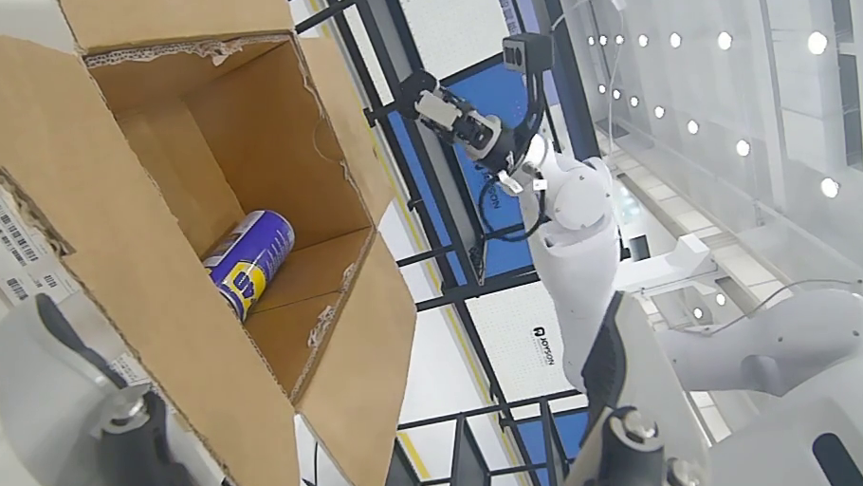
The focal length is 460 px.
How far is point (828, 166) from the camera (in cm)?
385.6
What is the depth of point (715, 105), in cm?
480.4
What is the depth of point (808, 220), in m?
4.26
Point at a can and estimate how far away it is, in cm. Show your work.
Position in the image: (249, 260)
Edges: (224, 243), (274, 277)
Span in pixels = sqrt((274 - 224)**2 + (277 - 243)**2) = 60 px
Real span ~ 6.1 cm
Depth = focal length * real span / span in pixels = 460 * 6.1 / 60 = 46.8 cm
